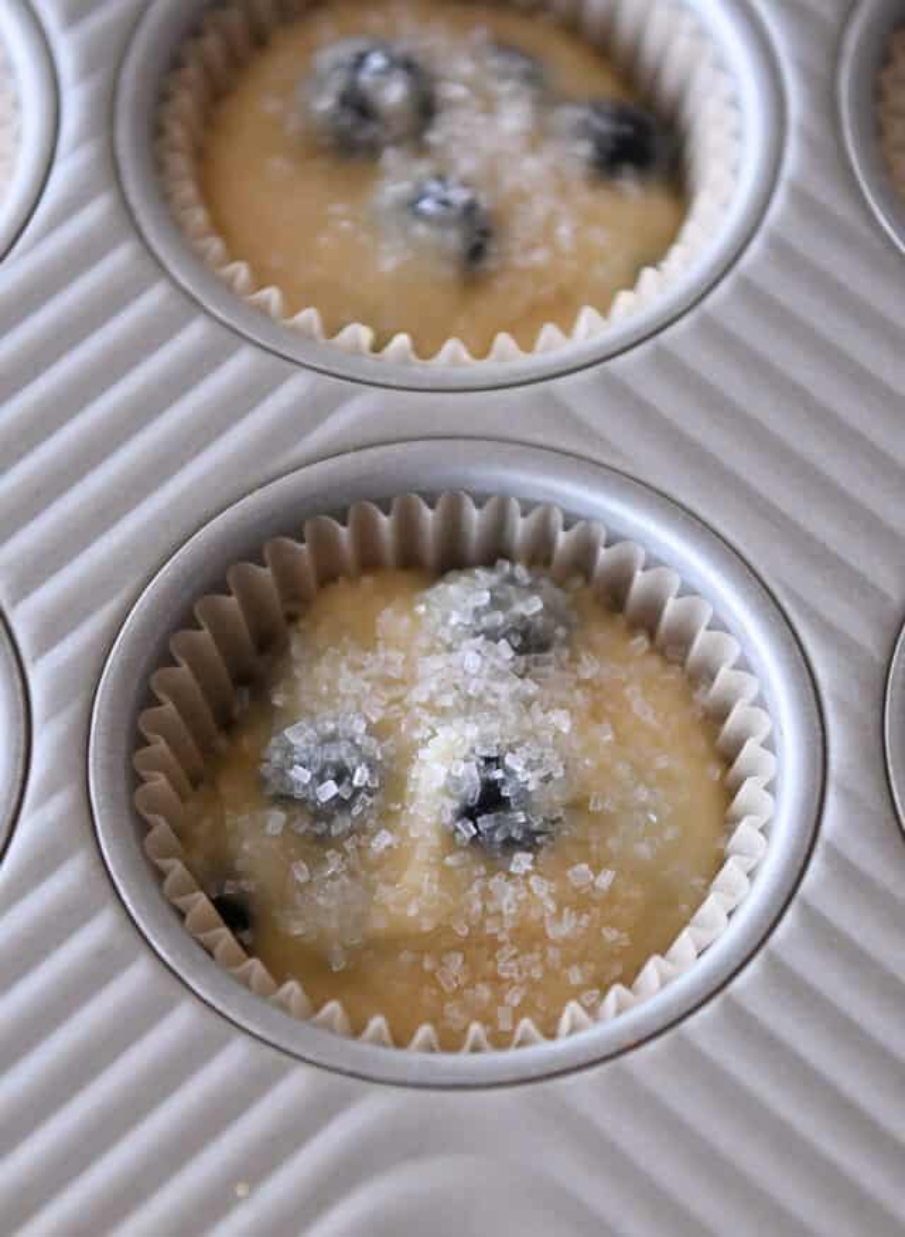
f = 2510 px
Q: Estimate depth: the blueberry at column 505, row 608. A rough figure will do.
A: 0.27 m
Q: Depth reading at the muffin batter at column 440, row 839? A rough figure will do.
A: 0.26 m
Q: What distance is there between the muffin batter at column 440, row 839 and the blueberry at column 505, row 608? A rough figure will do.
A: 0.03 m
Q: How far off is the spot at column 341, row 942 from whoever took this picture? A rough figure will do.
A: 0.26 m
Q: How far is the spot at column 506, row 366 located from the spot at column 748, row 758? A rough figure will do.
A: 0.05 m
